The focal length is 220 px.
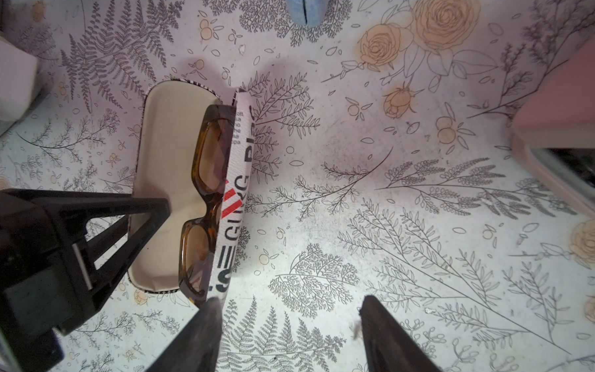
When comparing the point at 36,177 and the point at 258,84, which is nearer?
the point at 258,84

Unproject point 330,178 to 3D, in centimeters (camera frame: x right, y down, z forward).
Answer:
(2.7, -0.6, 18.0)

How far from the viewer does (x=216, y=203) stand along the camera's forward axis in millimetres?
154

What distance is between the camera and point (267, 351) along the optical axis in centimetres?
19.5

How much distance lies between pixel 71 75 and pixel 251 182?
194 millimetres

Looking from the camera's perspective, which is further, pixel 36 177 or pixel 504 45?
pixel 36 177

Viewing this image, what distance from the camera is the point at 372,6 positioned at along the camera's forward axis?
169 millimetres

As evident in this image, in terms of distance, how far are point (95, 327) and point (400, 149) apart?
323mm

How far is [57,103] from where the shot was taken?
0.662ft

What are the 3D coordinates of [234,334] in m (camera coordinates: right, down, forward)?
(-0.057, 0.124, 0.197)

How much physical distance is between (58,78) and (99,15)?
0.220 ft

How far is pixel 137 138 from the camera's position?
0.642ft

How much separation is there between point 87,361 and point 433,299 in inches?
13.03

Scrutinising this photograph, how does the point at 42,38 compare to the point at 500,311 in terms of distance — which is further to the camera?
the point at 42,38

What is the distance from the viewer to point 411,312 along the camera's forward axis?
0.591 feet

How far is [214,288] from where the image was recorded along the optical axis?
5.07 inches

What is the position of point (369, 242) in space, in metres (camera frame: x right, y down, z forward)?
(0.058, 0.043, 0.180)

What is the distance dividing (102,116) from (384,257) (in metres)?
0.27

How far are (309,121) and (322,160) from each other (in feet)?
0.10

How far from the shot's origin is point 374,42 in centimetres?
17.1

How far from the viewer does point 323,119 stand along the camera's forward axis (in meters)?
0.18
